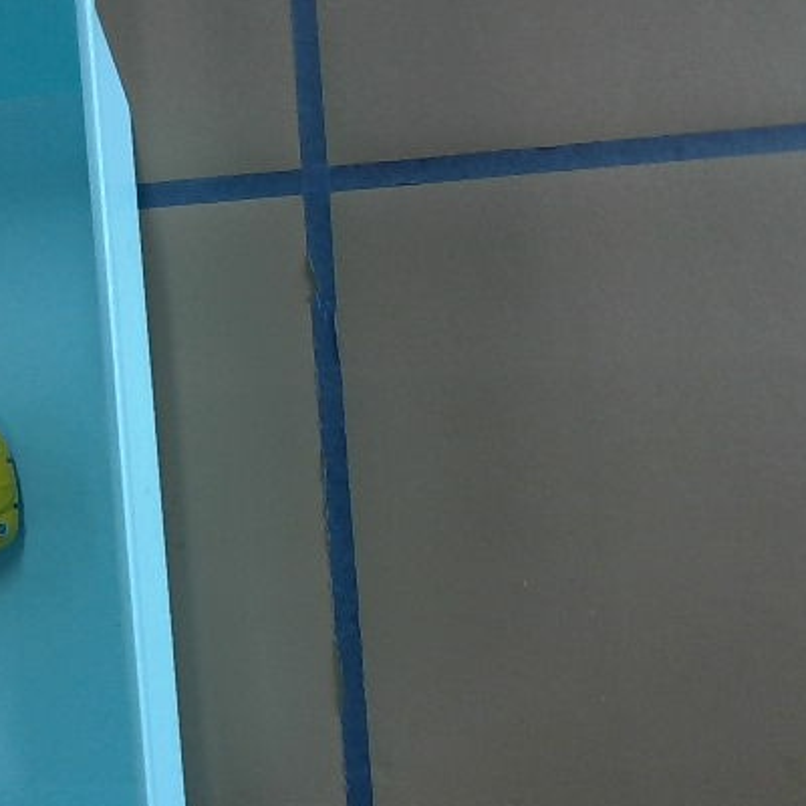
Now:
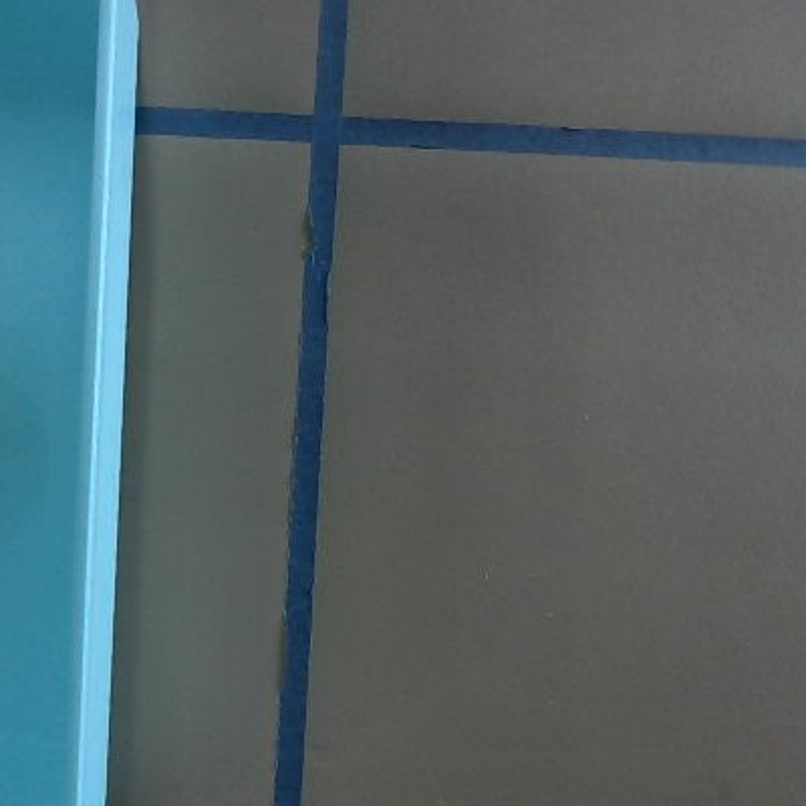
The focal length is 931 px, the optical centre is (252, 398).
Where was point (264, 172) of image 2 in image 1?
[263, 227]
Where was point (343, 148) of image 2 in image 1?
[333, 195]
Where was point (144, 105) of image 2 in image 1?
[144, 182]
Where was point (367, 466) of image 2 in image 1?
[395, 490]
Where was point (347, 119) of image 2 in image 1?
[333, 169]
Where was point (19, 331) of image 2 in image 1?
[55, 404]
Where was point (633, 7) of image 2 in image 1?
[591, 25]
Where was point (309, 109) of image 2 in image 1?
[296, 165]
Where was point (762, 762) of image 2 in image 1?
out of view
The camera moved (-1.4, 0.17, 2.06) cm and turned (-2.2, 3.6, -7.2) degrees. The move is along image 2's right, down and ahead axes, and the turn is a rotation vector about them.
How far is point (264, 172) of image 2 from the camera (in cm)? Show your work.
Same point in image 1: (263, 227)
Lens distortion: small
Corrected for the turn = (263, 227) rotated by (2.2, -3.6, 7.2) degrees = (228, 189)
Disparity in x = 228 - 264 = -36 px
Pixels from centre = 228 - 252 = -24 px
Depth = (focal length * move right - pixels from centre * move ahead) / disparity = (931 * (-1.4) - (-24) * 2.06) / (-36) = (-1303.4 - (-49.44)) / (-36) = -1253.96 / (-36) = 34.8 cm
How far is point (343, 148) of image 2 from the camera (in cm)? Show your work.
Same point in image 1: (333, 195)
Lens distortion: small
Corrected for the turn = (333, 195) rotated by (2.2, -3.6, 7.2) degrees = (302, 166)
Disparity in x = 302 - 343 = -41 px
Pixels from centre = 302 - 252 = 50 px
Depth = (focal length * move right - pixels from centre * move ahead) / disparity = (931 * (-1.4) - 50 * 2.06) / (-41) = (-1303.4 - 103) / (-41) = -1406.4 / (-41) = 34.3 cm
